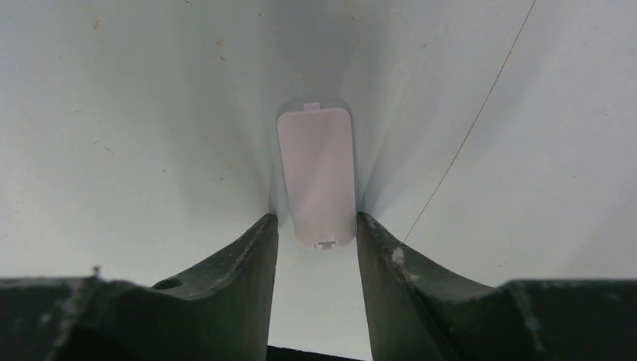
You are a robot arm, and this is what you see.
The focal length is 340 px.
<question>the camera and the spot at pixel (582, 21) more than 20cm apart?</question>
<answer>no</answer>
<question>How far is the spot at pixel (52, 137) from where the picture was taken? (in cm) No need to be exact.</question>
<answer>13</answer>
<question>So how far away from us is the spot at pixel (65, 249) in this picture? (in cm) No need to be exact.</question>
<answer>16</answer>
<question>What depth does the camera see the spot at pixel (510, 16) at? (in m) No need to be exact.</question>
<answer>0.11</answer>
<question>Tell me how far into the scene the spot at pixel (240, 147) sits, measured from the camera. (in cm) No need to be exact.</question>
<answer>13</answer>
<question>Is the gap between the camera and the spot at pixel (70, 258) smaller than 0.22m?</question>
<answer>yes</answer>
